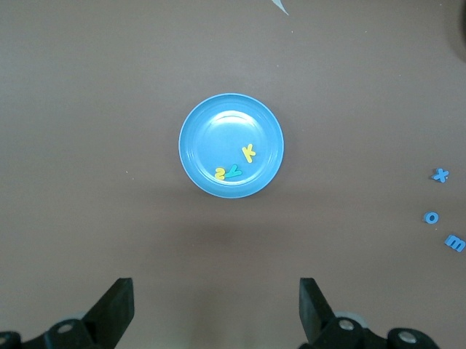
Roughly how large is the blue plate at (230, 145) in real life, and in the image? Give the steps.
True size ≈ 19.7 cm
Opposite edges: (231, 93), (231, 198)
Size in pixels = 198 - 93 = 105 px
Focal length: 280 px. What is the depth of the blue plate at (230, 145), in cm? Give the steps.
Distance from the camera = focal length * true size / size in pixels = 280 * 19.7 / 105 = 52.5 cm
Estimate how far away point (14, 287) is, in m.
0.606
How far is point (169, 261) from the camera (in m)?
0.596
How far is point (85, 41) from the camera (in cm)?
52.5
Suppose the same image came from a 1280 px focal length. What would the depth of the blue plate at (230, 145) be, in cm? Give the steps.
Distance from the camera = focal length * true size / size in pixels = 1280 * 19.7 / 105 = 240.2 cm
